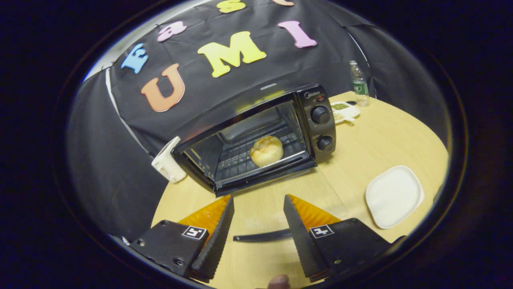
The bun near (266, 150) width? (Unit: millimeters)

approx. 93 millimeters

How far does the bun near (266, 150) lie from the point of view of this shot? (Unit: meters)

approx. 0.33 meters

